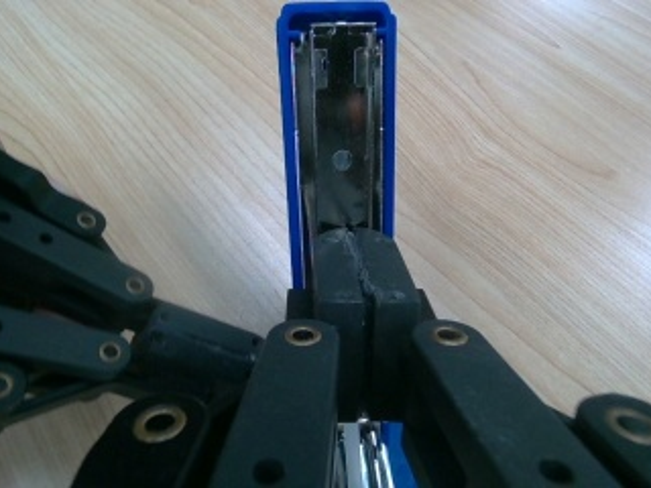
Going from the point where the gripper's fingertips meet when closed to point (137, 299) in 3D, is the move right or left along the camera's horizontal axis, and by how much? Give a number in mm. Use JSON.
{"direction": "left", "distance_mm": 54}

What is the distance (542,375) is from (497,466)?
13.7 cm

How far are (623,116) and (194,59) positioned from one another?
231 mm

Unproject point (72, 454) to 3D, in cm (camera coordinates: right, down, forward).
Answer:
(-8.4, 6.9, 14.3)

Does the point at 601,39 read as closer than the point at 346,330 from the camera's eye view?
No

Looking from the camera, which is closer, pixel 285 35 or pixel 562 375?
pixel 285 35

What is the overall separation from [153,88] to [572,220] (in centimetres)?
21.2

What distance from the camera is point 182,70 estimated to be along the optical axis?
231 millimetres

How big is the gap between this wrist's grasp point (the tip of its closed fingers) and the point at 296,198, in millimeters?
23

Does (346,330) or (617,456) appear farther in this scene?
(346,330)

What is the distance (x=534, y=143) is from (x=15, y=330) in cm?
22.6

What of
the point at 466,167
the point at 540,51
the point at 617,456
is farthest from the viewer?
the point at 540,51

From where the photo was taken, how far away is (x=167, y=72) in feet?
0.754

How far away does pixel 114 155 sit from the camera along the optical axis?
20.2 cm

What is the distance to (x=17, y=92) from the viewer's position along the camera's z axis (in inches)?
8.52

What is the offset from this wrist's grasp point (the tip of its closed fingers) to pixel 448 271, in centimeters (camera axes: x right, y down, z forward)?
(4.5, 0.5, 7.2)

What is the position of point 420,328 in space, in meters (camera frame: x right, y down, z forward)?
(0.016, 0.014, 0.074)

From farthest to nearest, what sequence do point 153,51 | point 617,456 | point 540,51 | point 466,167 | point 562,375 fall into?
1. point 540,51
2. point 153,51
3. point 466,167
4. point 562,375
5. point 617,456

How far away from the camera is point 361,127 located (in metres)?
0.097

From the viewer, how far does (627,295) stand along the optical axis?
18.5 centimetres

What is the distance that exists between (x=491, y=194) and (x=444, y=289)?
5.6 centimetres

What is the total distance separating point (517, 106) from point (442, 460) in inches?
8.55

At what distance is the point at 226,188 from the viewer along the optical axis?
0.646 feet

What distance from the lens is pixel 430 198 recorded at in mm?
202

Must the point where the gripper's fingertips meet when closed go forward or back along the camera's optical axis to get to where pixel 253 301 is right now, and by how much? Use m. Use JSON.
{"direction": "forward", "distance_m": 0.060}

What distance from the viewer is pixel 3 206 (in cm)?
10.3

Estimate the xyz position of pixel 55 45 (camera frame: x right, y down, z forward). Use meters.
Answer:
(-0.146, -0.108, 0.234)
